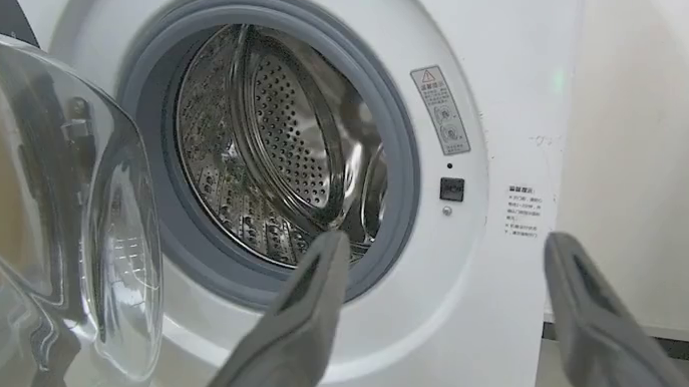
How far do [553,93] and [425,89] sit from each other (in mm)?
111

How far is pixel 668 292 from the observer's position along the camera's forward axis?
2.748 feet

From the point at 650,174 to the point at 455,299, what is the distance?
559 millimetres

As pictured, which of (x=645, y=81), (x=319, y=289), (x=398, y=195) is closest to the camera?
(x=319, y=289)

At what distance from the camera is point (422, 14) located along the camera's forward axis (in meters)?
0.414

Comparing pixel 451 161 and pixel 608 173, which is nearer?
pixel 451 161

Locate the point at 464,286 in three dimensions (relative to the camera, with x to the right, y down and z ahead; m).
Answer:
(0.115, 0.089, 0.458)

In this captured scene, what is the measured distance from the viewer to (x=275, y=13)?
1.524 ft

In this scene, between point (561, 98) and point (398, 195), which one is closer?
point (561, 98)

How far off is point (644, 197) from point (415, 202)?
578mm

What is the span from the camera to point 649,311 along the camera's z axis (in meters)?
0.861

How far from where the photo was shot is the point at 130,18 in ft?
1.736

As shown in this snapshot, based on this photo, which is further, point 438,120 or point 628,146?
point 628,146

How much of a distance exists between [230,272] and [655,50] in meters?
0.733

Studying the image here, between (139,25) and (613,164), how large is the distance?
2.424 ft

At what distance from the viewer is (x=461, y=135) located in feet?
1.416

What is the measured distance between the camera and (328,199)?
0.919m

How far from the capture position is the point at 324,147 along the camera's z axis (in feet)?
2.933

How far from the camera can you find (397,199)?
0.468 m

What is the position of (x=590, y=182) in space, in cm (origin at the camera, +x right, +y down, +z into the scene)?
(44.6, -2.1, 84.0)

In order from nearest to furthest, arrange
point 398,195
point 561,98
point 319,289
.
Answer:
point 319,289 → point 561,98 → point 398,195

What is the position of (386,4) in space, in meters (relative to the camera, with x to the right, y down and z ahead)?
(0.037, -0.159, 0.425)

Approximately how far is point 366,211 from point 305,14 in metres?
0.481
